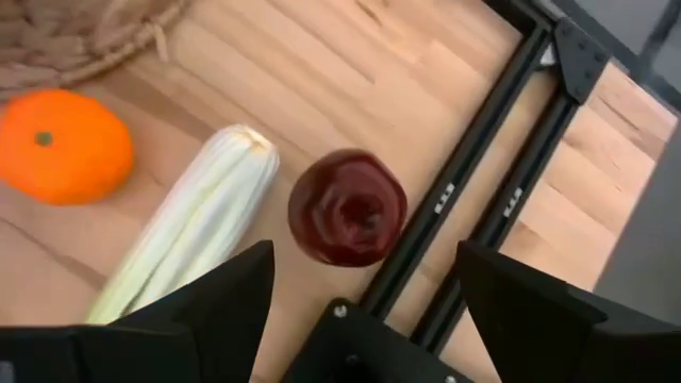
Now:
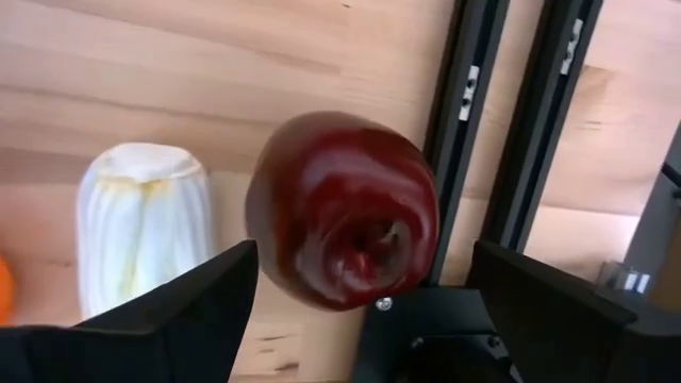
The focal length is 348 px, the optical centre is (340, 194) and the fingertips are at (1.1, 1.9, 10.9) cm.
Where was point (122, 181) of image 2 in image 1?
[246, 135]
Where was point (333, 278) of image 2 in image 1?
[333, 231]
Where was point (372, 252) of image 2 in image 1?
[362, 224]
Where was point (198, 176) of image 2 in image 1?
[278, 158]
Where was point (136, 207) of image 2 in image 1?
[243, 150]
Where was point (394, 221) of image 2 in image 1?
[378, 209]
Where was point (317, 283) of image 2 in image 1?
[322, 231]
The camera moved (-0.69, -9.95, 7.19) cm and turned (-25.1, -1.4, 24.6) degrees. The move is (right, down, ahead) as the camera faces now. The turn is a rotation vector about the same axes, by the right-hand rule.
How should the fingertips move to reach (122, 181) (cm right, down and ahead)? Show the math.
In image 1: (246, 135)
Lens distortion: small
Corrected for the turn = (246, 135) rotated by (25.1, 1.4, -24.6) degrees = (186, 15)
Disparity in y = 15 - 181 = -166 px
Pixels from centre = 15 - 194 = -179 px
Depth = (focal length · move down - pixels from centre · move ahead) / disparity = (348 · (-9.95) - (-179) · 7.19) / (-166) = (-3462.6 - (-1287.01)) / (-166) = -2175.59 / (-166) = 13.1 cm
Right of the camera = (x - centre x) · depth / focal length = (122 - 340) · 13.1 / 348 = -8.2 cm
Down from the camera = (y - centre y) · depth / focal length = (181 - 194) · 13.1 / 348 = -0.5 cm
Offset = (right, down, depth) - fingertips = (-8.2, -0.5, 13.1) - (1.1, 1.9, 10.9) = (-9.3, -2.4, 2.2) cm
Would the fingertips close on that exact spot? no
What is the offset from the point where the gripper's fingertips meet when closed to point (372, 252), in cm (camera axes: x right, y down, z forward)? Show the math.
In image 1: (362, 224)
Lens distortion: small
Corrected for the turn = (362, 224) rotated by (25.1, 1.4, -24.6) degrees = (349, 56)
Disparity in y = 56 - 252 = -196 px
Pixels from centre = 56 - 194 = -138 px
Depth = (focal length · move down - pixels from centre · move ahead) / disparity = (348 · (-9.95) - (-138) · 7.19) / (-196) = (-3462.6 - (-992.22)) / (-196) = -2470.38 / (-196) = 12.6 cm
Right of the camera = (x - centre x) · depth / focal length = (372 - 340) · 12.6 / 348 = 1.2 cm
Down from the camera = (y - centre y) · depth / focal length = (252 - 194) · 12.6 / 348 = 2.1 cm
Offset = (right, down, depth) - fingertips = (1.2, 2.1, 12.6) - (1.1, 1.9, 10.9) = (0.1, 0.2, 1.7) cm
Would the fingertips close on that exact spot? maybe
